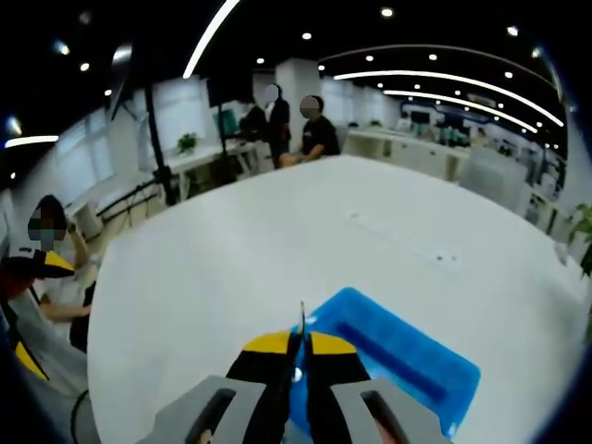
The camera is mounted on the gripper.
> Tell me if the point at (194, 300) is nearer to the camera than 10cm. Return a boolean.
False
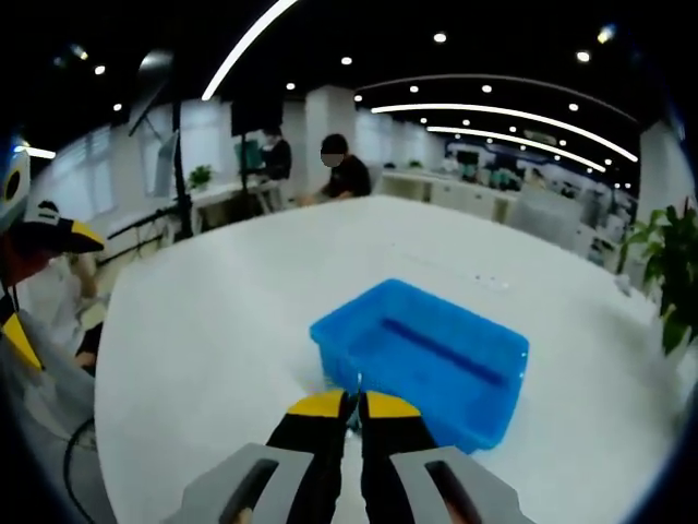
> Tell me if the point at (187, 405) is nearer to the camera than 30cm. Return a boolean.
True
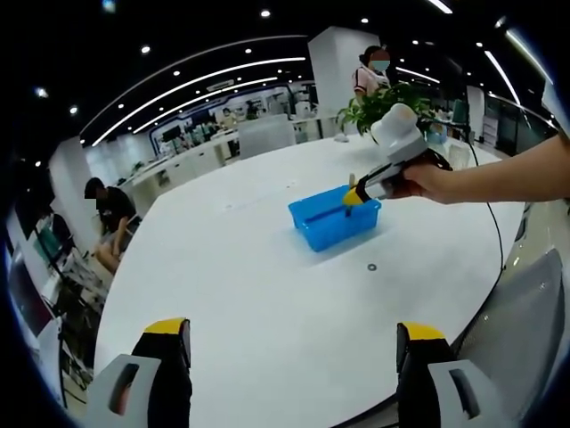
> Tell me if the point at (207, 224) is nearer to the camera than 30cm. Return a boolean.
False
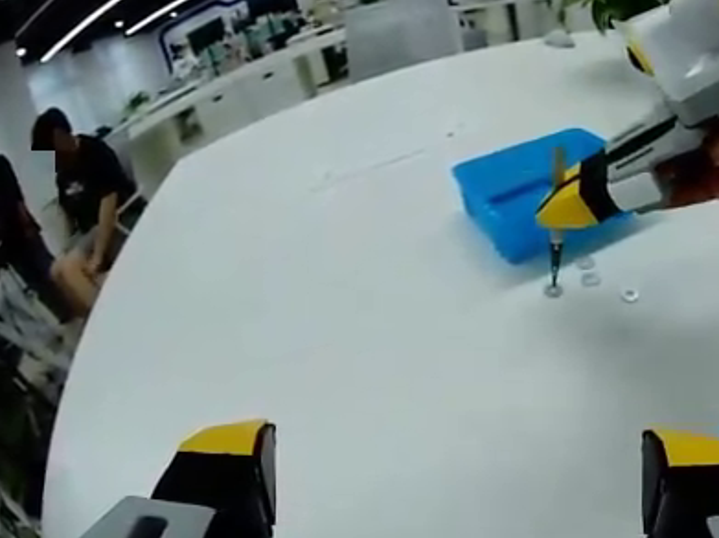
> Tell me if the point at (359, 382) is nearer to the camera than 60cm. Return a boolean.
True
